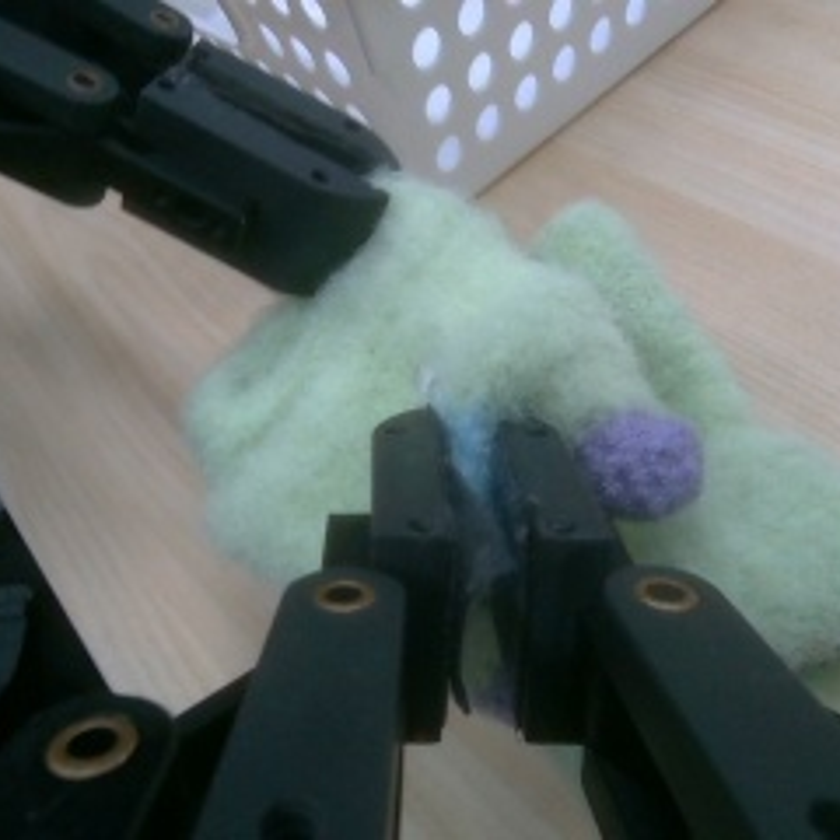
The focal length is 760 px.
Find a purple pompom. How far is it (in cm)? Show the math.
Position in the image: (642, 463)
Opposite edges: (642, 411), (642, 516)
Size in pixels = 516 - 411 = 105 px
Physical size ≈ 1.3 cm
Depth = focal length * physical size / size in pixels = 760 * 1.3 / 105 = 9.4 cm
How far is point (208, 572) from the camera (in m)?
0.188
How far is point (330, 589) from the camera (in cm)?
7.0
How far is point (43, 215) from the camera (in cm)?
29.2
